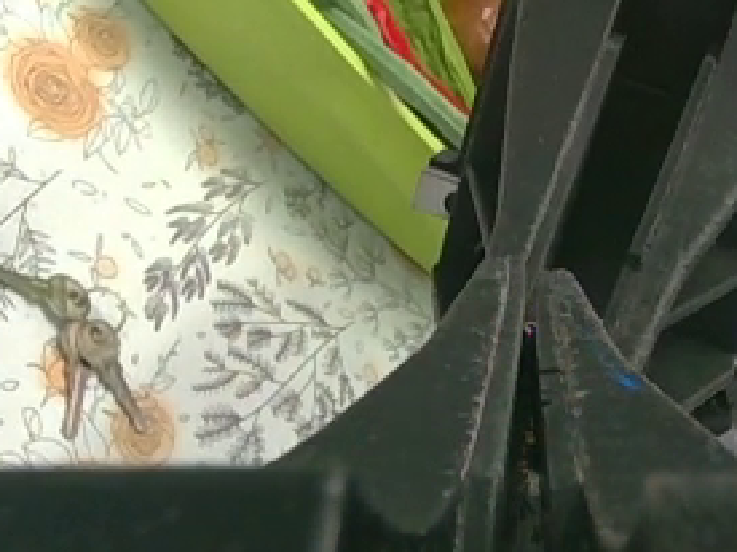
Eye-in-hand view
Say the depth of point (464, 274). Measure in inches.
8.2 in

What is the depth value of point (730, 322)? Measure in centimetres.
20.2 cm

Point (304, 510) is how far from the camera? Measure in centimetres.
3.5 cm

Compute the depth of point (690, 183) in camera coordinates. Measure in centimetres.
16.0 cm

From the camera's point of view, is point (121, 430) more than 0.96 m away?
no

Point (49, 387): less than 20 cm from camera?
no

